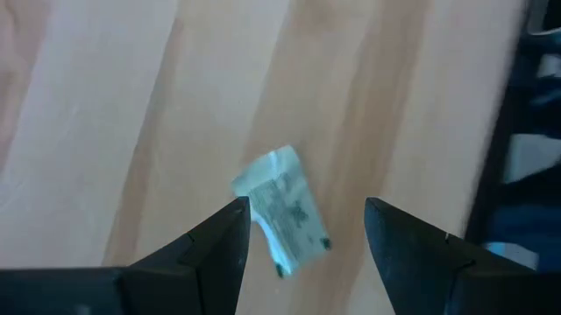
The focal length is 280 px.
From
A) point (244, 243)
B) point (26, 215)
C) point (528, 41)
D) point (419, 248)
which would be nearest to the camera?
point (419, 248)

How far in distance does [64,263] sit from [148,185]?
47 millimetres

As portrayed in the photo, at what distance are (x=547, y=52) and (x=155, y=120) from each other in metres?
0.21

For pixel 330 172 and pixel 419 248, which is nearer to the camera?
pixel 419 248

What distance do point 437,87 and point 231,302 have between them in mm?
155

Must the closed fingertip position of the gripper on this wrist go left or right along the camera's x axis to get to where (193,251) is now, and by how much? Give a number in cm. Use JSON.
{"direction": "left", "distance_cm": 3.1}

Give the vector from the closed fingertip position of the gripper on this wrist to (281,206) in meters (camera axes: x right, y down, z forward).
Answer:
(-0.011, 0.004, 0.030)

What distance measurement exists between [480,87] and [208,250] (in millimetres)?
184

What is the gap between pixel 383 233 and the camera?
3.52 inches

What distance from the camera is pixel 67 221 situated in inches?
4.66

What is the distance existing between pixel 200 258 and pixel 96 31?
11.1 cm

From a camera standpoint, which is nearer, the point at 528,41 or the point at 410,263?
the point at 410,263

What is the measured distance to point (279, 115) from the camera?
0.14 m

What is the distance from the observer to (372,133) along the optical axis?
153 millimetres

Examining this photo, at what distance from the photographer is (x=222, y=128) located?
5.21 inches

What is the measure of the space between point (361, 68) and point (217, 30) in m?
0.07

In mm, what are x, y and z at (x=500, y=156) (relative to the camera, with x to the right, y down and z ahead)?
(136, -3, 176)

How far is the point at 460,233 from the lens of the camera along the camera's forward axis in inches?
6.80

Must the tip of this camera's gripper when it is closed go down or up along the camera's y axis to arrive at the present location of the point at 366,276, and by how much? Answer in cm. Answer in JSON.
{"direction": "down", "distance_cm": 4.6}

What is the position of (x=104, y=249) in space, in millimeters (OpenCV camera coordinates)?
(-78, 39, 123)

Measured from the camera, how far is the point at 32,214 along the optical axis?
4.53 inches

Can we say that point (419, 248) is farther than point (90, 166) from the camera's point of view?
No

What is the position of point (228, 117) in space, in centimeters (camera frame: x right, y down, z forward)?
(-2.5, -2.0, 13.3)

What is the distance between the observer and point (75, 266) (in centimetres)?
12.0

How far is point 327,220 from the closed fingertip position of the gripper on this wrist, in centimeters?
4.4

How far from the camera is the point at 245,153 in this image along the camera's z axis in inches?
5.35

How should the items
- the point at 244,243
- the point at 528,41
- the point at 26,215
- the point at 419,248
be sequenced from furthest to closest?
the point at 528,41, the point at 26,215, the point at 244,243, the point at 419,248
